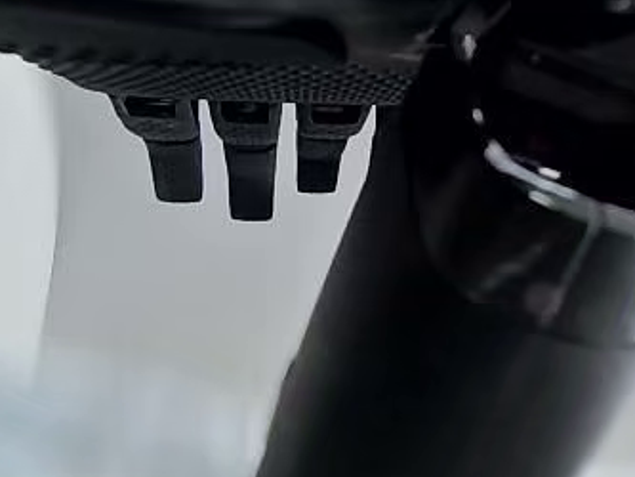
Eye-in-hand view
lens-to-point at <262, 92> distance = 0.076m
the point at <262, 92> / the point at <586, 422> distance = 0.059m
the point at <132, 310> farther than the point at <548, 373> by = 0.593m
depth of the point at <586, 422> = 0.073m
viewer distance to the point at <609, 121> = 0.064m
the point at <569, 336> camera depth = 0.066m
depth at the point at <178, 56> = 0.062m
